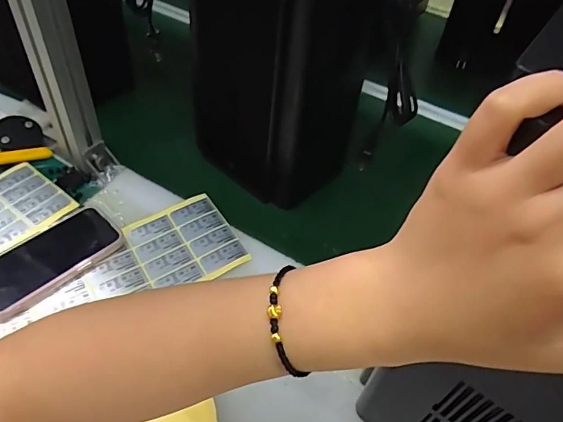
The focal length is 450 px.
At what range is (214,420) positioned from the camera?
0.39m

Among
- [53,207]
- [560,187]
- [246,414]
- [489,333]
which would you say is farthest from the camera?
[53,207]

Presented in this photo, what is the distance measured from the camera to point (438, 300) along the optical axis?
0.578ft

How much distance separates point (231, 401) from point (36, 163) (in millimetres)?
416

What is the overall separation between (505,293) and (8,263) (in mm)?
508

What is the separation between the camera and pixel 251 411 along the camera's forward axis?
42.3cm

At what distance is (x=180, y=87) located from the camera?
63.3 cm

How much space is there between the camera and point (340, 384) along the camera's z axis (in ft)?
1.44

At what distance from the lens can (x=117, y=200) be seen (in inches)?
22.36

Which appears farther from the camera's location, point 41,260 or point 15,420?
point 41,260

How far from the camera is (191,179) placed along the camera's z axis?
2.147ft

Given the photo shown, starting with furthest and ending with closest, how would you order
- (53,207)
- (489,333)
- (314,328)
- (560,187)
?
(53,207), (314,328), (489,333), (560,187)

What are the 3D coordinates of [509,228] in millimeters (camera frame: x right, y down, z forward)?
(77, 6, 149)

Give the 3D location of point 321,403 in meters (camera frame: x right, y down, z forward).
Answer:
(0.038, 0.182, 0.427)

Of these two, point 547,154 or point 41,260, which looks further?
point 41,260

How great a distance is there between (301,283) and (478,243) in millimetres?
88

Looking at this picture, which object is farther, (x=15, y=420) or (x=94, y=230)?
(x=94, y=230)

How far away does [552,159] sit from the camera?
5.48 inches

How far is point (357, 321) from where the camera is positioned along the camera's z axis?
0.639ft

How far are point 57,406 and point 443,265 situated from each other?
20.1 centimetres

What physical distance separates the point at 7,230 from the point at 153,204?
0.17 meters

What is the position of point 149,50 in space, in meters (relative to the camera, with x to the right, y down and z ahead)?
(-0.212, -0.258, 0.712)

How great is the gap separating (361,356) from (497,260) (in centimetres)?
7.7
